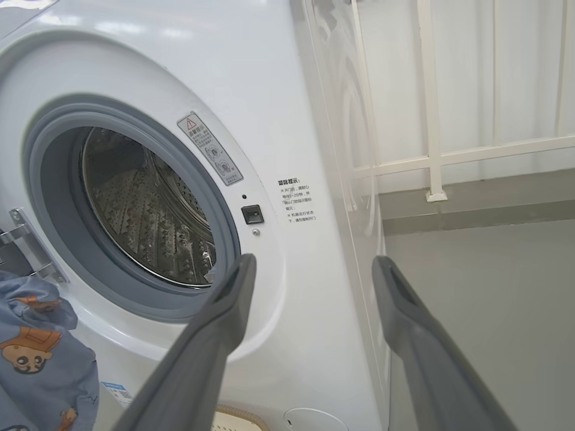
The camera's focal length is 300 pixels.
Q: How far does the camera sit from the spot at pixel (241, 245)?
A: About 346 millimeters
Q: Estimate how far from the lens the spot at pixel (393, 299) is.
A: About 79 millimeters
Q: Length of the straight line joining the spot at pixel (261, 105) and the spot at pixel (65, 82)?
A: About 226 millimeters
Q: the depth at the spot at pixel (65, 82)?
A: About 312 millimeters
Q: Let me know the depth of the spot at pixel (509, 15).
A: About 756 millimeters
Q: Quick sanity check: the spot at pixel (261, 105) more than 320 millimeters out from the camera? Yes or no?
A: No
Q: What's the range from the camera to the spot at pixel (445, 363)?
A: About 61 millimeters
